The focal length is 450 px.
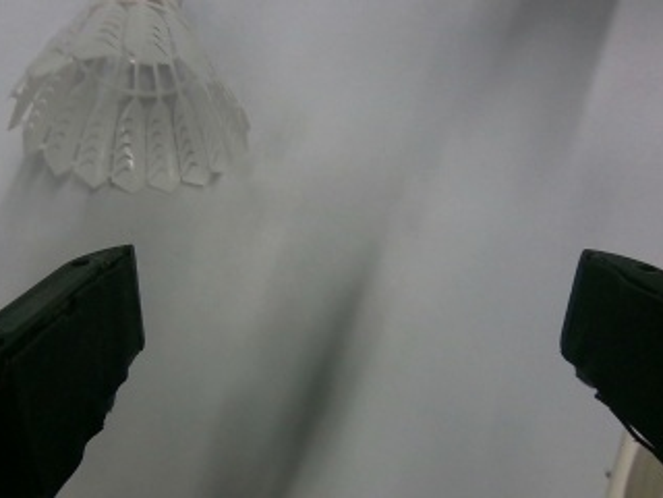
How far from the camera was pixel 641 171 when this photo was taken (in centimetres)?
18.7

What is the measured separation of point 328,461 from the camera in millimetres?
159

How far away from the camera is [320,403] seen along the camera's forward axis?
0.160 meters

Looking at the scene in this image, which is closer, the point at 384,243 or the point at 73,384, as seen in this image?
the point at 73,384

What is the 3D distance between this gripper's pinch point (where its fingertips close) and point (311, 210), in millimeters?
57

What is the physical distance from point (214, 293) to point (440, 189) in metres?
0.092

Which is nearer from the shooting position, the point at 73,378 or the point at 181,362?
the point at 73,378

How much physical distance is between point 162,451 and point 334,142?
125mm

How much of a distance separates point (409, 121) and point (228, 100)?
0.224 feet

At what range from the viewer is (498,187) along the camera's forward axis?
0.177 meters

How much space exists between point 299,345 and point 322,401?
0.070 ft

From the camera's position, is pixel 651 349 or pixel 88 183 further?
pixel 88 183

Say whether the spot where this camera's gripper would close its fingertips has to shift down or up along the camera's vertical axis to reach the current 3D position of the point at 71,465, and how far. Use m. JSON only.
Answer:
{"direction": "down", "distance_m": 0.028}

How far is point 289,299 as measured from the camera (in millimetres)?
161

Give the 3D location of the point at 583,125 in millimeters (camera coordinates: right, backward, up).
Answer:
(101, -184, 49)

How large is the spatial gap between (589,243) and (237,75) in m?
0.151

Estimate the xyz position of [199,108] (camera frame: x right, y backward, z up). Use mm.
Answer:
(-48, -162, 51)

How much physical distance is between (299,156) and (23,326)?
118mm

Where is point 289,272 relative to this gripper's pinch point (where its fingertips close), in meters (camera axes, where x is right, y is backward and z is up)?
(-0.020, -0.048, -0.001)

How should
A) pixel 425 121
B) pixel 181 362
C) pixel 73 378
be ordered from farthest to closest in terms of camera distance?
pixel 425 121
pixel 181 362
pixel 73 378

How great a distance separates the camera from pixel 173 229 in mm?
157

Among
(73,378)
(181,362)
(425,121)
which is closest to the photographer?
(73,378)

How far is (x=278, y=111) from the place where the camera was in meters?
0.166

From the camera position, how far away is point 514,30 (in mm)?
183

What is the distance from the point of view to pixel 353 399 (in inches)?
6.37

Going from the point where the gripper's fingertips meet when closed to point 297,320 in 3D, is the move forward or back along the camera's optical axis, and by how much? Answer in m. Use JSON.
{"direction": "forward", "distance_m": 0.047}

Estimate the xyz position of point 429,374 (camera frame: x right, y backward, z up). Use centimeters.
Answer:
(3.6, -16.7, -4.6)
